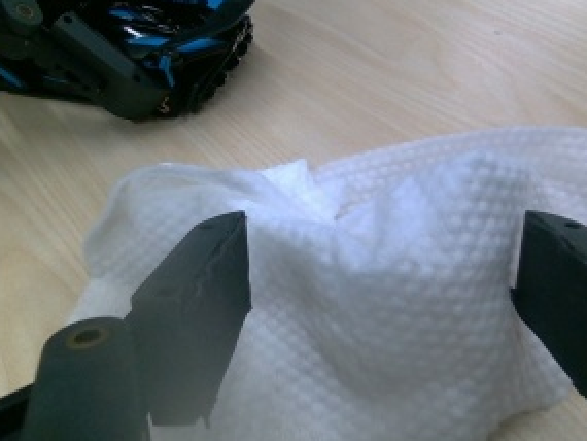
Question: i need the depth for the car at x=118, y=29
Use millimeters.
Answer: 178 mm

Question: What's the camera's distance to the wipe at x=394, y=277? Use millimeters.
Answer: 93 mm

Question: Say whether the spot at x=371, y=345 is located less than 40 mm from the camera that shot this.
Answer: no

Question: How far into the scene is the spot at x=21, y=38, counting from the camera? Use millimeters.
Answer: 156 mm

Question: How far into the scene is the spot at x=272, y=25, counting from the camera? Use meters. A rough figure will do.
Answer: 0.22 m

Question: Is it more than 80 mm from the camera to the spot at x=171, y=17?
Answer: yes

